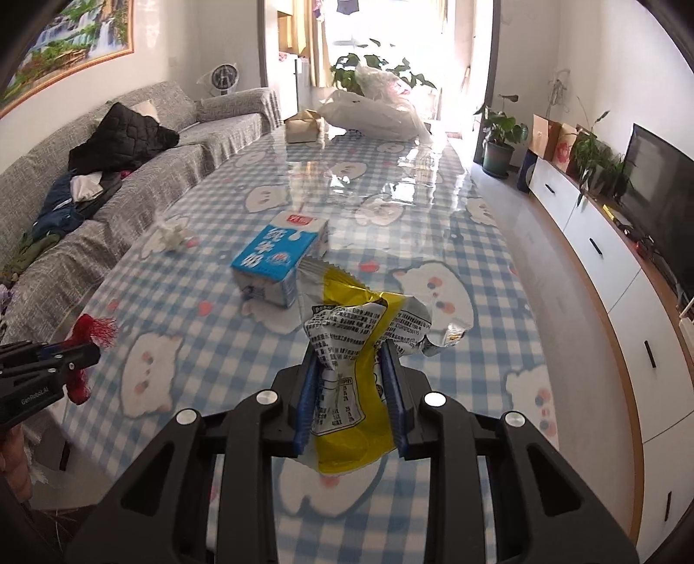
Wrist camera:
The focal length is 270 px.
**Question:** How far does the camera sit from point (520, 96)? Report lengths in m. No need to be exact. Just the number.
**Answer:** 1.38

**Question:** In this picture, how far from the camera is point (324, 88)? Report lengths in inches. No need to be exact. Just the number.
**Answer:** 110

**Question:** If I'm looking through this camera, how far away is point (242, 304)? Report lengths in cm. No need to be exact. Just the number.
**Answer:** 27

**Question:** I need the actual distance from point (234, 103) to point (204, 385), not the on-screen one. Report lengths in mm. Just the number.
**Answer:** 1982

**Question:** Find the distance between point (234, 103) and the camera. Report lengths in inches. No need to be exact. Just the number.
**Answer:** 57

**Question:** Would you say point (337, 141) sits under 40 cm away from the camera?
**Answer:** No

